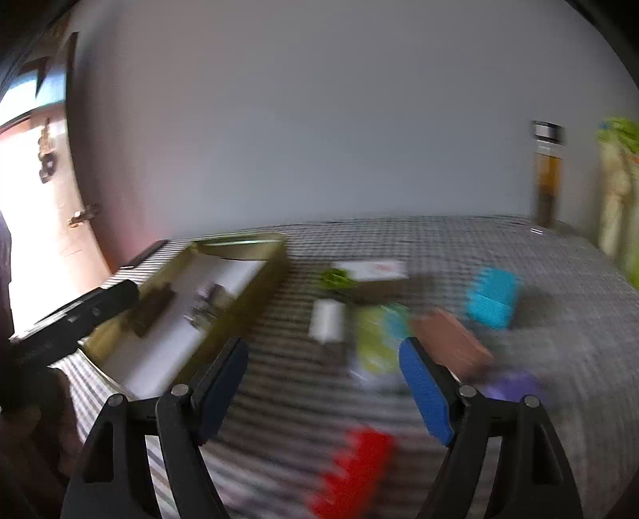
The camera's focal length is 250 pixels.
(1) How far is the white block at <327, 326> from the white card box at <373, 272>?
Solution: Approximately 10 cm.
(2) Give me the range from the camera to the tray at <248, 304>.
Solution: Approximately 23 cm.
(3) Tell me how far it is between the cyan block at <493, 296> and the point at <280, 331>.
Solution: Approximately 21 cm.
